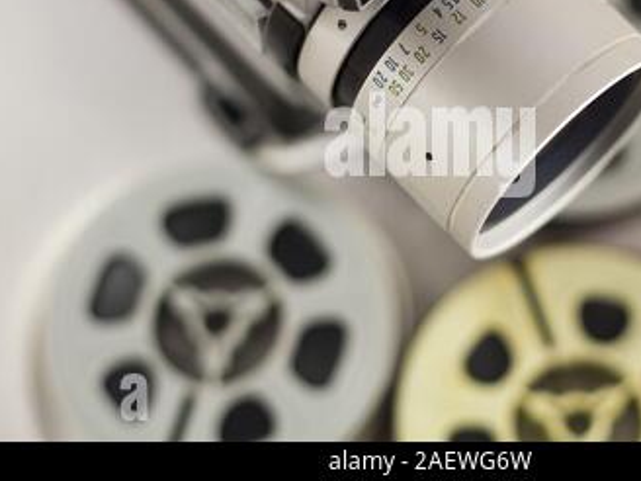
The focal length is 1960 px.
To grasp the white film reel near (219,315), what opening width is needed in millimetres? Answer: 79
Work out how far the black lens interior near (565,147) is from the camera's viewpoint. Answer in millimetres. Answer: 368
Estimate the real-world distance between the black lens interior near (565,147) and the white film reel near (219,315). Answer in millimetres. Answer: 94
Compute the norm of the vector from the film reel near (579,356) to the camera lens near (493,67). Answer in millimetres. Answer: 104
